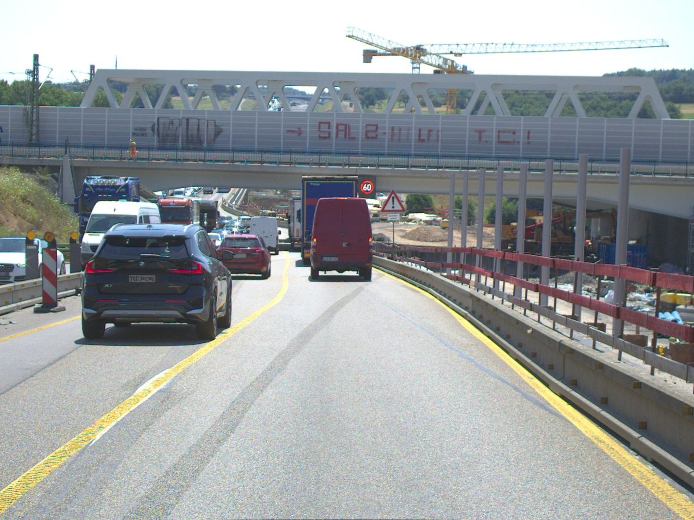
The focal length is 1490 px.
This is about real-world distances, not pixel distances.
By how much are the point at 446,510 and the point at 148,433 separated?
353 cm

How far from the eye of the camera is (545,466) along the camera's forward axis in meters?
9.81

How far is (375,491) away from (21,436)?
125 inches

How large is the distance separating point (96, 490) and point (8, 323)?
15433mm

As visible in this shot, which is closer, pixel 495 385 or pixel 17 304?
pixel 495 385

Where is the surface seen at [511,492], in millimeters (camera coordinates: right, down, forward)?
(962, 1359, 8732)

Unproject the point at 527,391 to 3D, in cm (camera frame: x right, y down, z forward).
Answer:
(173, 126, 1433)

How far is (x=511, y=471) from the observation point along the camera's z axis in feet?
31.2

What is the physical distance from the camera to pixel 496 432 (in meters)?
11.4

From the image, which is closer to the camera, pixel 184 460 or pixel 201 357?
pixel 184 460

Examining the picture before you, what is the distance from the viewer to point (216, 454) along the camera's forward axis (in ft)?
32.9

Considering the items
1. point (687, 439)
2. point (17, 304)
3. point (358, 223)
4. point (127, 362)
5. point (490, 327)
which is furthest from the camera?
point (358, 223)

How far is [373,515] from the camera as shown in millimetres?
8042

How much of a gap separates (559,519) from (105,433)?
4.14 m

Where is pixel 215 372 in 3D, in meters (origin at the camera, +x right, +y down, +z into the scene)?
(-1.40, 1.19, 15.81)

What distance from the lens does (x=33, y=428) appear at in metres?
11.3

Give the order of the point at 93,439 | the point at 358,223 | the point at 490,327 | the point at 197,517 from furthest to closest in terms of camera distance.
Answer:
the point at 358,223
the point at 490,327
the point at 93,439
the point at 197,517

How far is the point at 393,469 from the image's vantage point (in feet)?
31.6

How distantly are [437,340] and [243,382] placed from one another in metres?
6.45

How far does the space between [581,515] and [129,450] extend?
339cm

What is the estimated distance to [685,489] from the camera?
8.86m

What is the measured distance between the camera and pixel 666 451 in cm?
969

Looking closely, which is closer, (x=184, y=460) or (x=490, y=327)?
(x=184, y=460)
